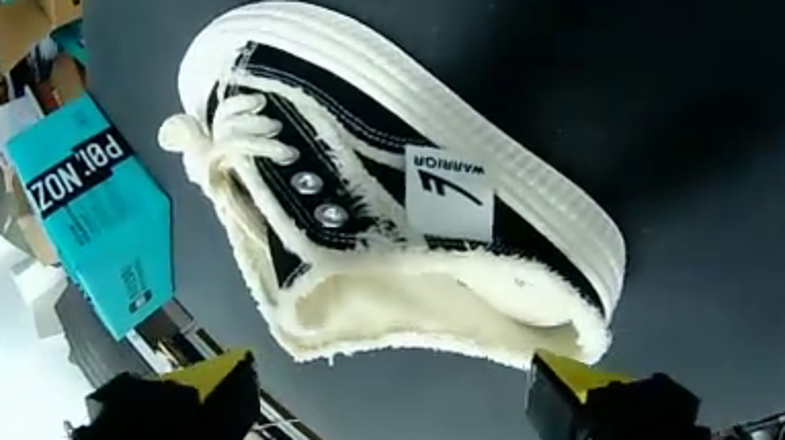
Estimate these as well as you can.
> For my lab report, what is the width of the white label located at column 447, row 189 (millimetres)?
34 mm
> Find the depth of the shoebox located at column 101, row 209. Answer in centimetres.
42.0 cm
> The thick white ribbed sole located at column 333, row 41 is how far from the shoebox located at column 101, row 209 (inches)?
15.5 in
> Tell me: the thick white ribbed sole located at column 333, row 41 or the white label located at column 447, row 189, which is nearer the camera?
the white label
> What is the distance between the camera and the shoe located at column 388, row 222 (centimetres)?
14.9 cm
